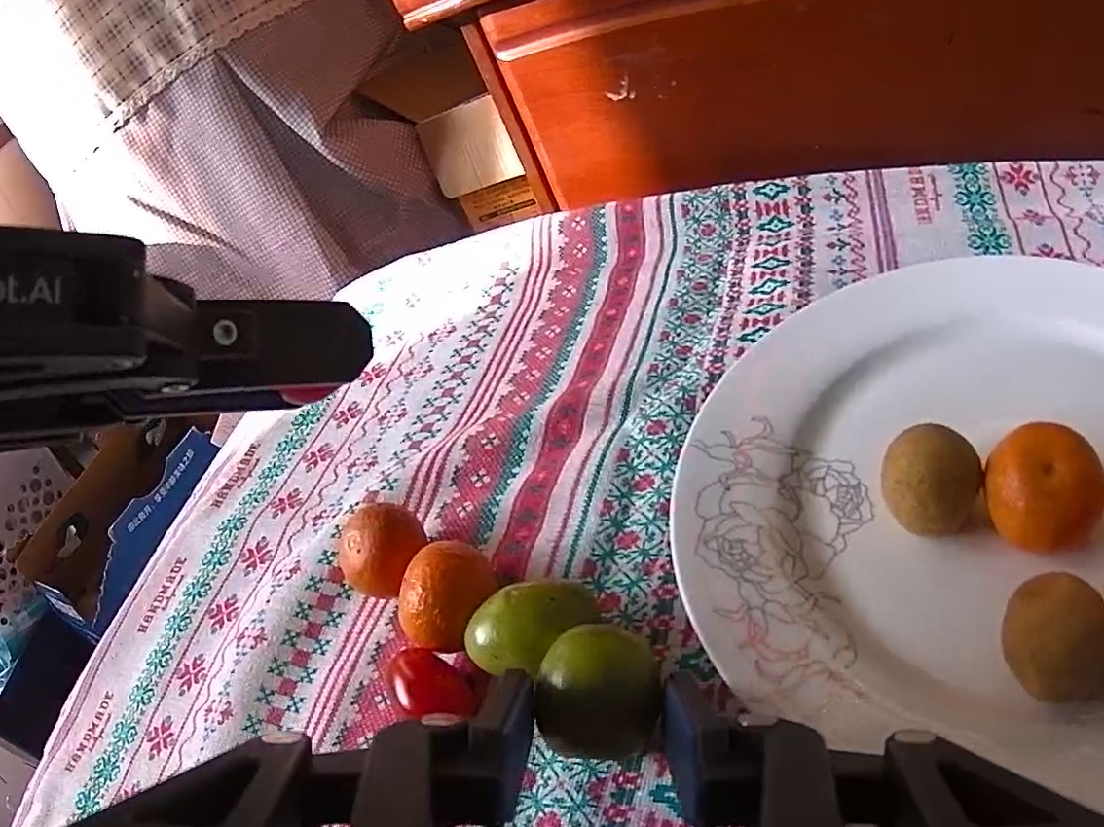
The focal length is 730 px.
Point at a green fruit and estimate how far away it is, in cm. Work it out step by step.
Pixel: (596, 703)
Opposite edges: (599, 623), (599, 758)
Apparent size = 758 - 623 = 135 px
Physical size ≈ 2.7 cm
Depth = focal length · physical size / apparent size = 730 · 2.7 / 135 = 14.6 cm
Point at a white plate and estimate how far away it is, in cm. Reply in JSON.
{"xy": [944, 371], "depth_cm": 21.1}
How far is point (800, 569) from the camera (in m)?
0.179
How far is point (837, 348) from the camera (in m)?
0.227
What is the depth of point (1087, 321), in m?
0.197
